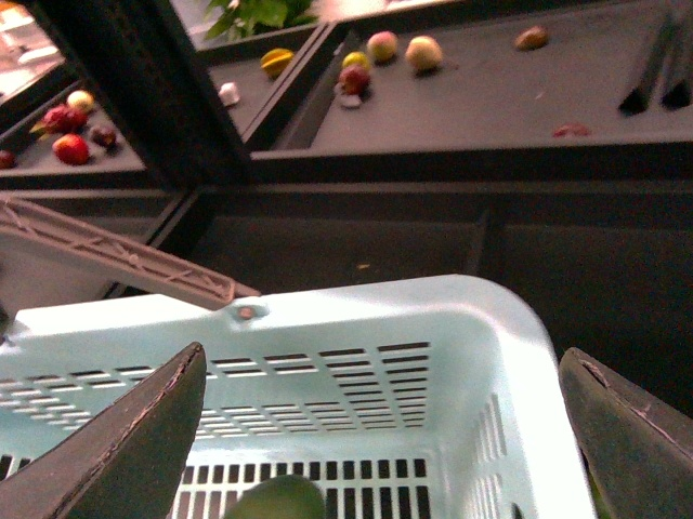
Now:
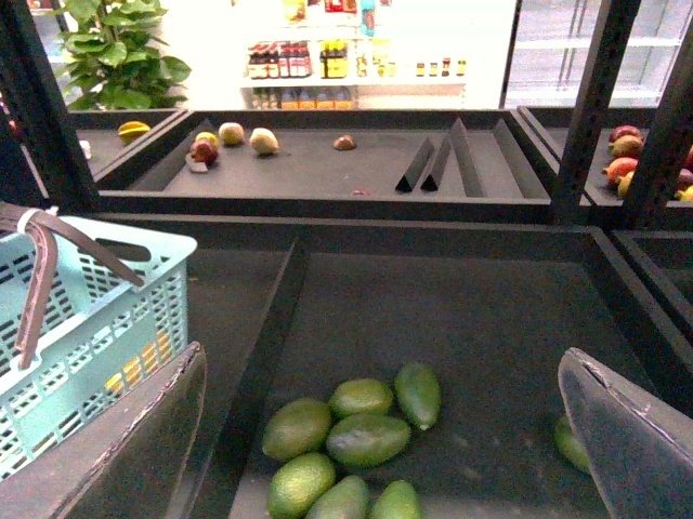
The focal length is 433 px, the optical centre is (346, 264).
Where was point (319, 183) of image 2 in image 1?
[502, 109]
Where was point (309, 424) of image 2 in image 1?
out of view
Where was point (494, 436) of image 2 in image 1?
out of view
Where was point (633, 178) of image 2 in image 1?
out of view
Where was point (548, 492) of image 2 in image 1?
out of view
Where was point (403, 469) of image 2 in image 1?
out of view
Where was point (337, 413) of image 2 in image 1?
hidden
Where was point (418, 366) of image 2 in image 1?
hidden
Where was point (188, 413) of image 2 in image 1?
on the gripper
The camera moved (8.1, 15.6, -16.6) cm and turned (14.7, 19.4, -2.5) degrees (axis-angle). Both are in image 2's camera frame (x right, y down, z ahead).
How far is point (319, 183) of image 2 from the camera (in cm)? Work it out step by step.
Same point in image 1: (502, 109)
Lens distortion: small
Corrected for the turn = (502, 109) rotated by (-14.7, -19.4, 2.5) degrees = (348, 235)
Disparity in y = 235 - 183 = 52 px
Pixels from centre = 235 - 264 = -29 px
Depth = (focal length × move down - pixels from centre × move ahead) / disparity = (433 × 15.6 - (-29) × (-16.6)) / 52 = (6754.8 - 481.4) / 52 = 6273.4 / 52 = 120.6 cm
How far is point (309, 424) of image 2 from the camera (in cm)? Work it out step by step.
Same point in image 1: out of view, so can't triangulate
Estimated depth ≈ 51.4 cm
